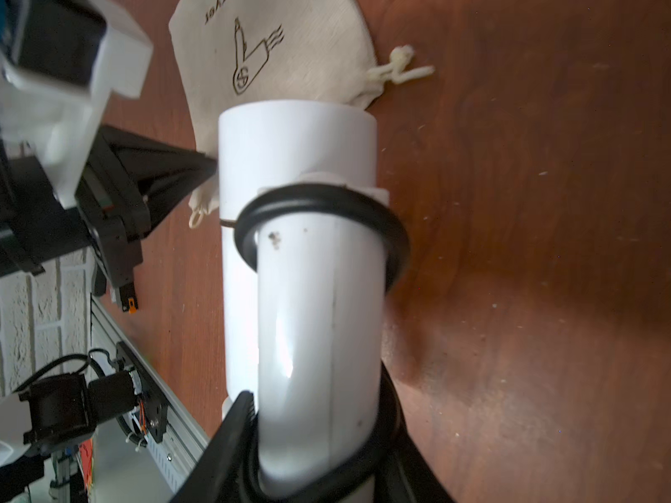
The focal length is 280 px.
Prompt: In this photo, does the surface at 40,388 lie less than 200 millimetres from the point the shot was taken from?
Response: No.

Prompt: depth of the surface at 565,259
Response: 132 millimetres.

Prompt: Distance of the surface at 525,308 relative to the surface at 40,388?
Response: 565 millimetres.

